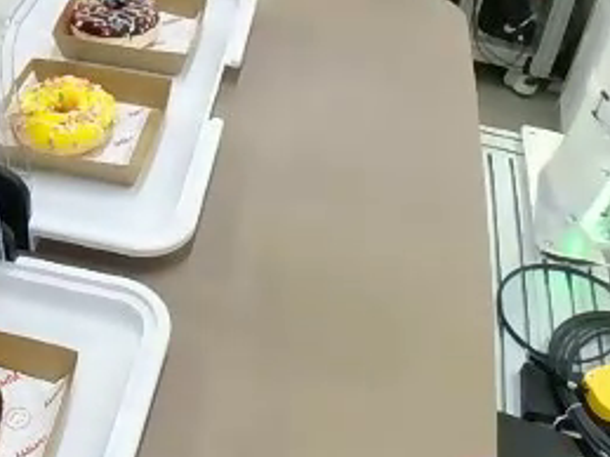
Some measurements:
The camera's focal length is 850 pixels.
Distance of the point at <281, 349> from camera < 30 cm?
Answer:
no
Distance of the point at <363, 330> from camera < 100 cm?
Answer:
yes
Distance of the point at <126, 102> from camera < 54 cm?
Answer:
no
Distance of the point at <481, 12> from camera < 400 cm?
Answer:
yes
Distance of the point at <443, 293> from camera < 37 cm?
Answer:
no
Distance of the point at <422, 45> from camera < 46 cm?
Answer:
no
